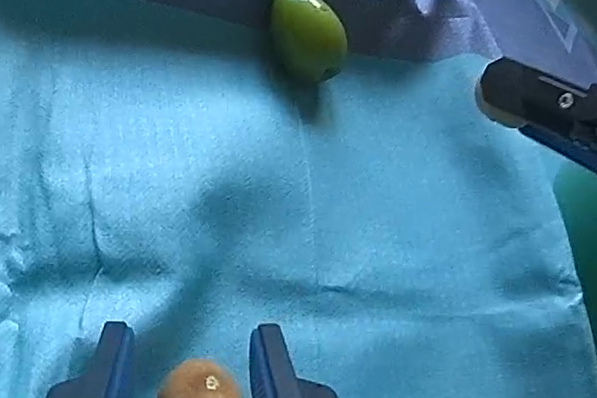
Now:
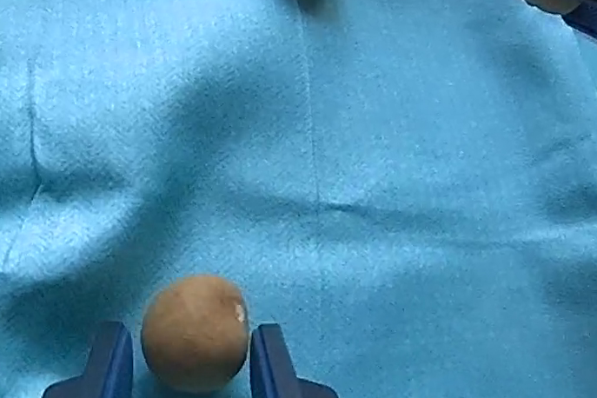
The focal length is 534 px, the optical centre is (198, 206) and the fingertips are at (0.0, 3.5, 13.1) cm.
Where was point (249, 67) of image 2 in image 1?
[263, 173]
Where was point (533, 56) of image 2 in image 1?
[496, 157]
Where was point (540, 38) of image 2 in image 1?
[504, 141]
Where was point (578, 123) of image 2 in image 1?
[532, 215]
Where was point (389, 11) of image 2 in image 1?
[376, 118]
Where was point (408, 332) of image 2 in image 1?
[386, 388]
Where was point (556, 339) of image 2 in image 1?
[508, 394]
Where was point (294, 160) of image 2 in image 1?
[299, 249]
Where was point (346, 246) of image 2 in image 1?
[337, 320]
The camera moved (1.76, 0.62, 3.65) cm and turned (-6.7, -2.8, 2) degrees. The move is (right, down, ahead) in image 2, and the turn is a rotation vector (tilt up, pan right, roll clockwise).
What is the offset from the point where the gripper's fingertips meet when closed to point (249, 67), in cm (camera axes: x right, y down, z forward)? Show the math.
In image 1: (263, 173)
Lens distortion: too large to triangulate
Depth ≈ 16.6 cm
Right of the camera ≈ 1.6 cm
Down from the camera ≈ -4.5 cm
Offset = (right, down, depth) - fingertips = (1.6, -4.5, 16.6) - (0.0, 3.5, 13.1) = (1.6, -8.0, 3.5) cm
Is that point where the fingertips would close? no
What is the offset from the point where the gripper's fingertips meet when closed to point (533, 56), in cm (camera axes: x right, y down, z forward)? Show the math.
In image 1: (496, 157)
Lens distortion: too large to triangulate
Depth ≈ 18.0 cm
Right of the camera ≈ 13.6 cm
Down from the camera ≈ -6.1 cm
Offset = (right, down, depth) - fingertips = (13.6, -6.1, 18.0) - (0.0, 3.5, 13.1) = (13.6, -9.6, 4.9) cm
Is that point where the fingertips would close? no
